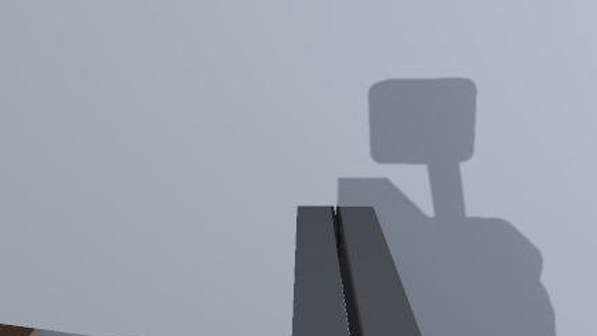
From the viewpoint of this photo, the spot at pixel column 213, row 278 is twenty-four centimetres away.
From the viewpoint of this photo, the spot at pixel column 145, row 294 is twenty-four centimetres away.
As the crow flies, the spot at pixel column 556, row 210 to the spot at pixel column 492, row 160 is five centimetres.
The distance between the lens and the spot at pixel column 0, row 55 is twenty centimetres.
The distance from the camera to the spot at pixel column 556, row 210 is twenty-one centimetres.
